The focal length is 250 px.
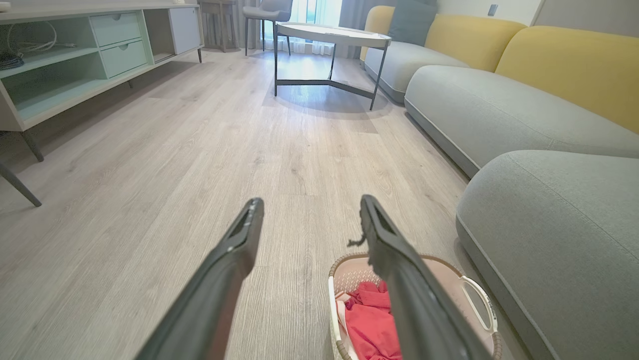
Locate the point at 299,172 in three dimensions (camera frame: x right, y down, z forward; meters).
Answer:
(-0.076, 0.003, 1.033)

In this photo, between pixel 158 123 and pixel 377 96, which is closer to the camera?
pixel 158 123

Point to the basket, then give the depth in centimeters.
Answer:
[479, 295], 45.8 centimeters

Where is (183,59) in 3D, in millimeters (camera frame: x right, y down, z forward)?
(-1378, -1153, 2470)

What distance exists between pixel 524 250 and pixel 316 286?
0.48 m

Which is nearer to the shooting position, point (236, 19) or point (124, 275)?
point (124, 275)

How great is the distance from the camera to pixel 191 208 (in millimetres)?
800

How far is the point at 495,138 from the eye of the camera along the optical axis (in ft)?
3.01

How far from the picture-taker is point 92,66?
1167 mm

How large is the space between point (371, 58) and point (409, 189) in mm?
2042

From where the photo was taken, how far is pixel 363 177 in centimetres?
104.8

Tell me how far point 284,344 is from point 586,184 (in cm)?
72.5

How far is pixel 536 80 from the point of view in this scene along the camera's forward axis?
4.612 feet

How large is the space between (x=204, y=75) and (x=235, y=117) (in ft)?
3.17

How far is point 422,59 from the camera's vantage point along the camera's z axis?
1804 millimetres

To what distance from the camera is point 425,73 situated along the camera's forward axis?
61.05 inches

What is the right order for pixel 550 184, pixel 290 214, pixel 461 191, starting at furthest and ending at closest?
pixel 461 191 > pixel 290 214 > pixel 550 184

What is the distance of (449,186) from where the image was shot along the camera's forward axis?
1040 millimetres
